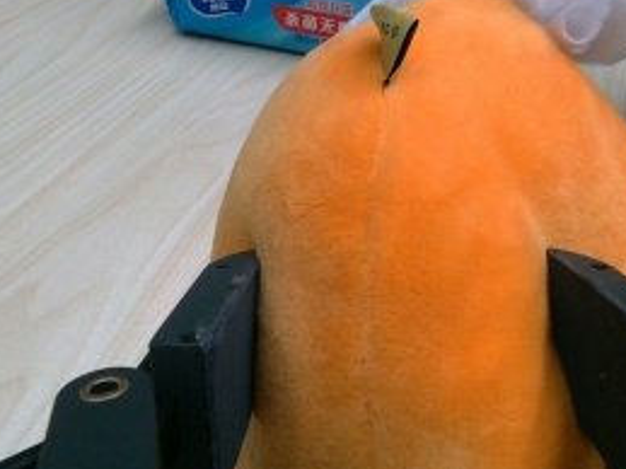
From the viewpoint of this photo, pixel [223, 332] is 2.9 in away.
Going straight from the small tan tag at [395, 35] to the toy at [402, 264] covers 1.7 in.
The range from the camera to the toy at [402, 264] is 3.3 in.
The photo places the small tan tag at [395, 35] at a depth of 3.7 in.
The actual distance between pixel [276, 300] and pixel [325, 296] is close to 0.4 in.
The distance between the lens and pixel [276, 300] is 3.5 in.
Pixel [325, 296] appears at a camera distance of 3.3 in.
The real-world distance between pixel [436, 88] and pixel [433, 247] is approximately 1.2 in.
